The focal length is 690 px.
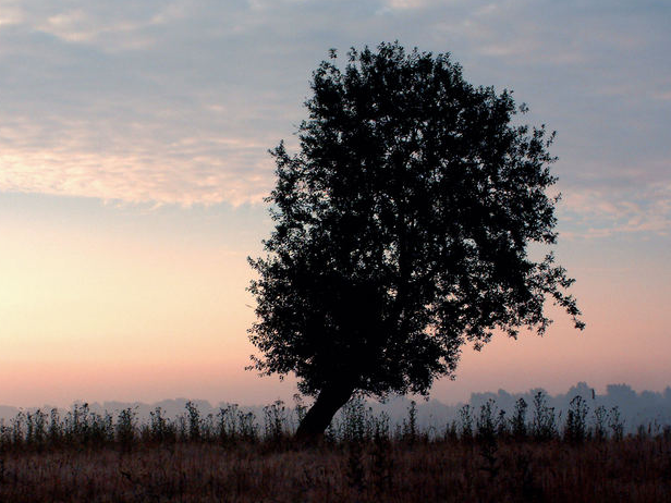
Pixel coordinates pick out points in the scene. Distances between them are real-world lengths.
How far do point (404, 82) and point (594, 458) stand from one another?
1225cm

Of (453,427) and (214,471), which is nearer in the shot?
(214,471)

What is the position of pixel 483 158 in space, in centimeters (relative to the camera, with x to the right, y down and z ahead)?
(451, -284, 2104)

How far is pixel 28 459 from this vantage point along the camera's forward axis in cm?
1650

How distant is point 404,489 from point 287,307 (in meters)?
9.30

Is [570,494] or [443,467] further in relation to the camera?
[443,467]

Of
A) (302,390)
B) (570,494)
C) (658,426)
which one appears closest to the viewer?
(570,494)

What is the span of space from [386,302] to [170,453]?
7.55 m

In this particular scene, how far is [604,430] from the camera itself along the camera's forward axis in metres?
18.7

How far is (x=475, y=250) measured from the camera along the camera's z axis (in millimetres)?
20892

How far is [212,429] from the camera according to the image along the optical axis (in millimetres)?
20351

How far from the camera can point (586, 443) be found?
17470mm

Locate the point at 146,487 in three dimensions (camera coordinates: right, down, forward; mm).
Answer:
(-3623, 4519, 12988)

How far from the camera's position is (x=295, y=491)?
12.7 metres

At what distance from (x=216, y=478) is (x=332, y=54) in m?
13.9

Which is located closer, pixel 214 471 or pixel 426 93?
pixel 214 471

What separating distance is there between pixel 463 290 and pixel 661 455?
291 inches

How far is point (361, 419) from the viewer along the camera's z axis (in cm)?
1925

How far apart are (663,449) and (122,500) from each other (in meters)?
12.4

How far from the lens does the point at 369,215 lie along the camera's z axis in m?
20.9

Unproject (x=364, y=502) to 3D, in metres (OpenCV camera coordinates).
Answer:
(0.50, 4.33, 11.66)

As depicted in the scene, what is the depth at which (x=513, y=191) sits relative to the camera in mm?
21259

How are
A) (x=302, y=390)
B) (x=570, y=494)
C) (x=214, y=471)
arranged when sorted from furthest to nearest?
(x=302, y=390) > (x=214, y=471) > (x=570, y=494)
